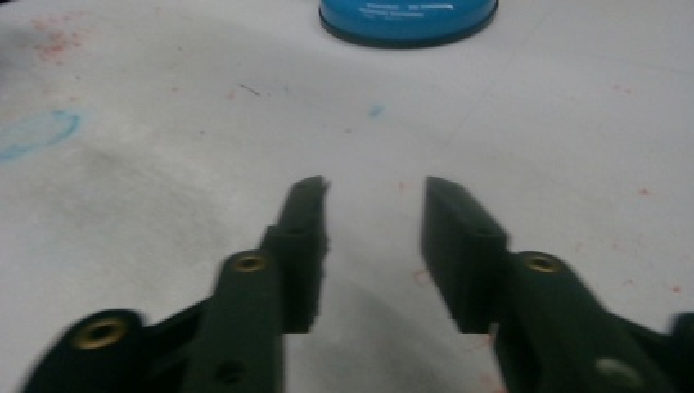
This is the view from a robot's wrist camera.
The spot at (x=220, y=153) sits 0.190 meters from the camera.
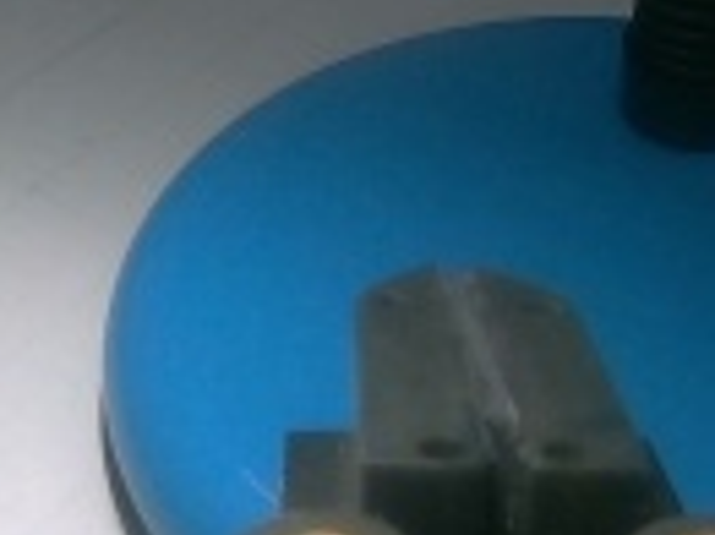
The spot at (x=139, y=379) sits 0.161 meters from the camera.
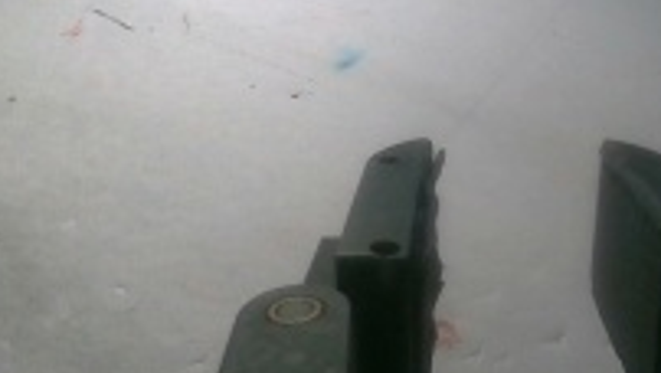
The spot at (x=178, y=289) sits 0.169 meters from the camera.
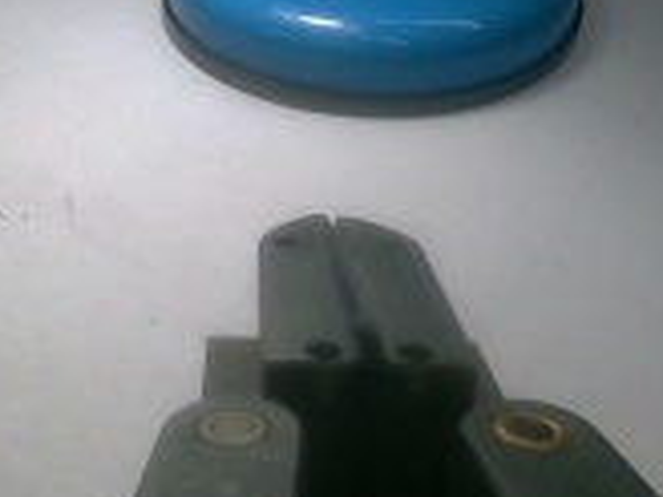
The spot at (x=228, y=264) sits 0.214 meters from the camera.
